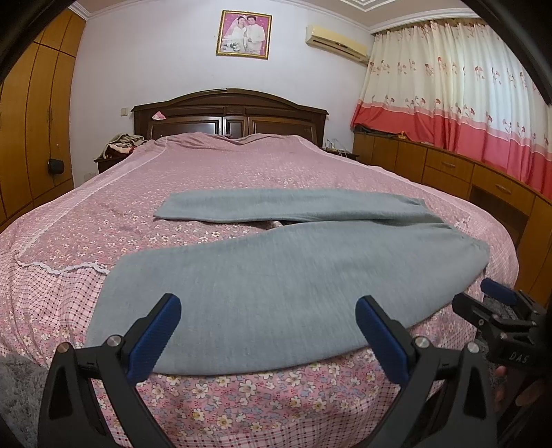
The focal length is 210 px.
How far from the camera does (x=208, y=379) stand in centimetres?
13.0

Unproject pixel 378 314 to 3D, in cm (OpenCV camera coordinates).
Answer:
(5.2, 3.7, 8.4)

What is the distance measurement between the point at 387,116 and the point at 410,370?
9.204ft

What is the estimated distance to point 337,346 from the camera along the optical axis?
155mm

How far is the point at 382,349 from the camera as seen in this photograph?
0.073 metres

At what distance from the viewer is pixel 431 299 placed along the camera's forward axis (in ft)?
0.619

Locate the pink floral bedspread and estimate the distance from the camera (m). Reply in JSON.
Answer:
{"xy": [104, 220], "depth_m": 0.323}

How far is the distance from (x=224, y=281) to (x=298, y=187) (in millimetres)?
366

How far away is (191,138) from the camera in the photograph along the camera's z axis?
1.605 metres

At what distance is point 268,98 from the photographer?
2063 mm

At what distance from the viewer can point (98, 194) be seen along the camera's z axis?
477 mm

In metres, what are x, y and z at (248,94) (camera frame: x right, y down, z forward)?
(-0.207, -1.565, 1.996)

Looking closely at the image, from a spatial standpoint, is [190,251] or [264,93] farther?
[264,93]

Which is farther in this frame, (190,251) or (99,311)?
(190,251)

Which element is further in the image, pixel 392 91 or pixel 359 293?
pixel 392 91

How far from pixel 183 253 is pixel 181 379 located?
0.154 m

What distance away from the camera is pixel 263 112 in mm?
2116

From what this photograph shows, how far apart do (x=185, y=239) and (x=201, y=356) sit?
0.177 m
